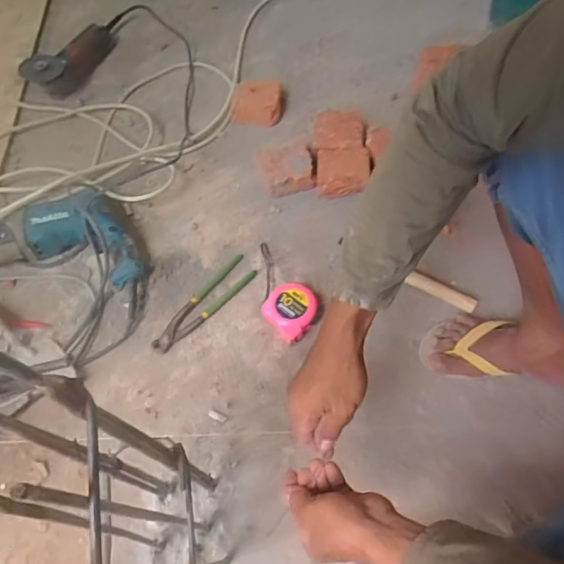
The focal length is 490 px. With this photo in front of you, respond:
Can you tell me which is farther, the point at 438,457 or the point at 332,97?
the point at 332,97

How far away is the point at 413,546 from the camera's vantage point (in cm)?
39.7

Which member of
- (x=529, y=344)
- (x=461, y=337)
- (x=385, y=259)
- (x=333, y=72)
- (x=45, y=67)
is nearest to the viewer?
(x=385, y=259)

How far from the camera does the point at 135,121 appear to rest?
1048 mm

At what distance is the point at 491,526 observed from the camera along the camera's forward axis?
687 millimetres

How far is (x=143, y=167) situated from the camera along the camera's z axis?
962mm

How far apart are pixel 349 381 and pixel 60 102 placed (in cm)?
95.8

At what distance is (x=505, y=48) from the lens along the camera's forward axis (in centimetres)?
35.2

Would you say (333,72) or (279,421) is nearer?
(279,421)

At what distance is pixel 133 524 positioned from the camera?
660 millimetres

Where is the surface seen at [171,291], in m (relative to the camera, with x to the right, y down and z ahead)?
(-0.196, 0.016, 0.860)

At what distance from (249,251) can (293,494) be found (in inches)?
19.58

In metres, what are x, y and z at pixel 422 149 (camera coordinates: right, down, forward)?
(0.114, -0.108, 0.396)

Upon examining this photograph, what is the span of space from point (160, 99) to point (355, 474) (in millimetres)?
881

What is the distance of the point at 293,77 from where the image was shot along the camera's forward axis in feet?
3.760

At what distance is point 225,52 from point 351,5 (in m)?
0.373

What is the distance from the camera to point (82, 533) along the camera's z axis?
670mm

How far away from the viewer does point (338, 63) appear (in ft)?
3.793

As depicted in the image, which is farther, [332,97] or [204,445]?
[332,97]

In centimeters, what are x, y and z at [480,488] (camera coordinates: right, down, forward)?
(29.2, 30.4, 71.4)

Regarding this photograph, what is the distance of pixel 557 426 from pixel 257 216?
2.035ft

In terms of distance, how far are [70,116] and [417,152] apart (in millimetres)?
908

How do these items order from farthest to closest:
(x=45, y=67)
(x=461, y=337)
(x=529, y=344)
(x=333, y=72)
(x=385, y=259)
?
(x=333, y=72) → (x=45, y=67) → (x=461, y=337) → (x=529, y=344) → (x=385, y=259)
